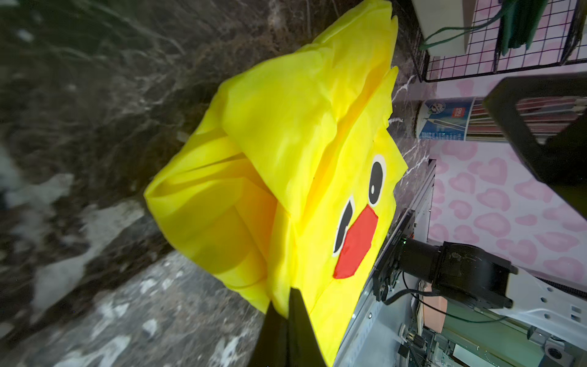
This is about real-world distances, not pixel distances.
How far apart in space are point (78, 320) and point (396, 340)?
82.0cm

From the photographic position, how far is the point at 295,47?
0.440 feet

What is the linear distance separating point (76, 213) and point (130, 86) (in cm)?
4.8

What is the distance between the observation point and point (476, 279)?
0.309 m

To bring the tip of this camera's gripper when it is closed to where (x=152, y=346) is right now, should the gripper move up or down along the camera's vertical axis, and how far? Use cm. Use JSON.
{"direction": "down", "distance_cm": 2.7}

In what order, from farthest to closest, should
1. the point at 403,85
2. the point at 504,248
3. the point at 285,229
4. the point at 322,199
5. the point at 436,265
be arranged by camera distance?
the point at 504,248
the point at 436,265
the point at 403,85
the point at 322,199
the point at 285,229

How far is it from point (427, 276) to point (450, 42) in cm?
33.8

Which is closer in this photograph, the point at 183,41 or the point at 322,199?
the point at 183,41

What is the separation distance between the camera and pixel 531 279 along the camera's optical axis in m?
0.287

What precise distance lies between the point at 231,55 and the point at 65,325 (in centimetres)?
12.8

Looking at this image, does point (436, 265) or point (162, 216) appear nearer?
point (162, 216)

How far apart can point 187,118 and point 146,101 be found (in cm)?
1.6

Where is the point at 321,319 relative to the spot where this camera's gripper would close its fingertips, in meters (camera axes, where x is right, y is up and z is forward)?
(0.024, -0.041, 0.053)

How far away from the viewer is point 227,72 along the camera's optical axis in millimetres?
105

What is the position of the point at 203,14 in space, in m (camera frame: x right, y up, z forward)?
(-0.038, 0.070, 0.092)

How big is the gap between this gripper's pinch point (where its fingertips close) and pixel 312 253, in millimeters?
25

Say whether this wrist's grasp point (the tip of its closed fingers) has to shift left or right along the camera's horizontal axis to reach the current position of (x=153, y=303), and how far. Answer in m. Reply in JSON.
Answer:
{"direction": "left", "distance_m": 0.065}

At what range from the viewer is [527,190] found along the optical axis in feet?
1.609

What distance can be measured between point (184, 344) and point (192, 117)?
0.383 ft

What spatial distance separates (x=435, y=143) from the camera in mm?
569

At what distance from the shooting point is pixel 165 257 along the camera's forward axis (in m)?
0.100

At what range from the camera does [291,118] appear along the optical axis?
91mm

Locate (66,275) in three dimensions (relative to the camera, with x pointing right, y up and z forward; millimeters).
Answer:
(-82, -32, 76)

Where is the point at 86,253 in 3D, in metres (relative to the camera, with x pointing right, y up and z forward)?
(-0.078, -0.026, 0.079)

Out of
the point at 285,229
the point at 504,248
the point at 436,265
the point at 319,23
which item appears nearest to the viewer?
the point at 285,229

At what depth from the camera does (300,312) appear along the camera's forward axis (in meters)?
0.075

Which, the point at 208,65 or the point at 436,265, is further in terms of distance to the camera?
the point at 436,265
